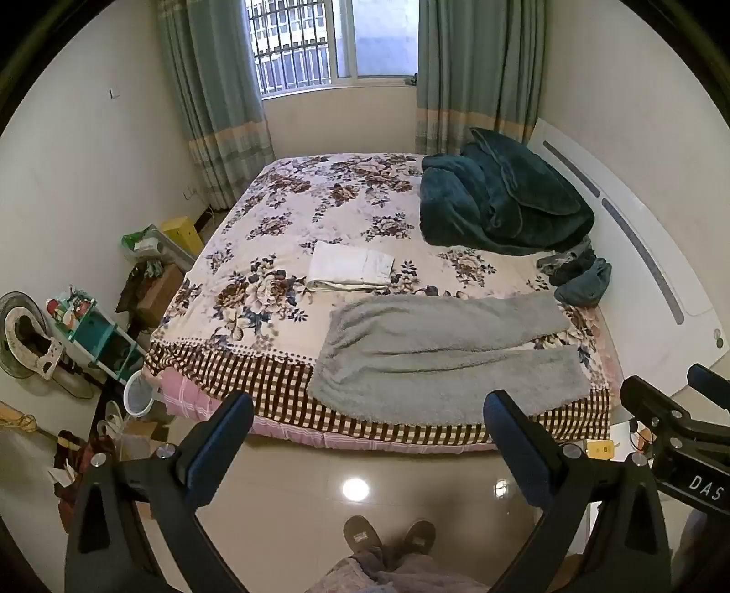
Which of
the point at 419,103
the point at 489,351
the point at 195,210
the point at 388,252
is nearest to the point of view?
the point at 489,351

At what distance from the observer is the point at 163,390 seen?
0.759m

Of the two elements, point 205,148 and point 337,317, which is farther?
point 205,148

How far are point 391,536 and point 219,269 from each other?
4.360ft

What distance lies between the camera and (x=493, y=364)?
0.774 meters

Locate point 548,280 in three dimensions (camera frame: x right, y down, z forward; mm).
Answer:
(738, -124, 974)

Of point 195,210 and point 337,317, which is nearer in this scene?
point 337,317

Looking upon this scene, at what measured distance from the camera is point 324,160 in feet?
5.185

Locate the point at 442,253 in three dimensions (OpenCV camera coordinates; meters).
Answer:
(0.290, -0.222, 1.059)

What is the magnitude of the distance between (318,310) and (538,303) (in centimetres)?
79.4

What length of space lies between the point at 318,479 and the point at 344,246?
0.991 m

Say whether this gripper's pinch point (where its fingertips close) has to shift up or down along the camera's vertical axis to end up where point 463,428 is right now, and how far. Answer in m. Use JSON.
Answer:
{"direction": "down", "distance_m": 0.287}

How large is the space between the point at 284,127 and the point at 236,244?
1.398 metres

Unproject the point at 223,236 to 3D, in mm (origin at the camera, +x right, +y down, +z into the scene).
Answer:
(-706, -361, 1194)

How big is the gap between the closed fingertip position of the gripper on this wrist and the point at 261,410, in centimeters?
68.8

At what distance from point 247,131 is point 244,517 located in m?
2.633

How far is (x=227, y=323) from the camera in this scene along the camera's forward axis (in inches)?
34.40

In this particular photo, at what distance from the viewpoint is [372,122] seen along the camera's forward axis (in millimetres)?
1736

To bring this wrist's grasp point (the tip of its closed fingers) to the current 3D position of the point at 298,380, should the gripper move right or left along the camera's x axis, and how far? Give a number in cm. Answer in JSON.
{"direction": "left", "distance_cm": 19.9}

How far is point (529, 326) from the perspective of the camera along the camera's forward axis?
848 millimetres

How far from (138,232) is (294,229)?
1.236m

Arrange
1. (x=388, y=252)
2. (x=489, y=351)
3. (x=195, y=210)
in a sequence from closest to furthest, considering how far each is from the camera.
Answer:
(x=489, y=351), (x=388, y=252), (x=195, y=210)

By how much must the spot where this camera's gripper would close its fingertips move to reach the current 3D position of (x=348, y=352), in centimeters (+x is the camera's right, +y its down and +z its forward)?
(-5.9, 8.7, 66.7)

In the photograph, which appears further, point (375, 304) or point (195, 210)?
point (195, 210)

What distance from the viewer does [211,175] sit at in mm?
2096

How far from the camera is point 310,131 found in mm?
1860

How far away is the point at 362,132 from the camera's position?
181.1cm
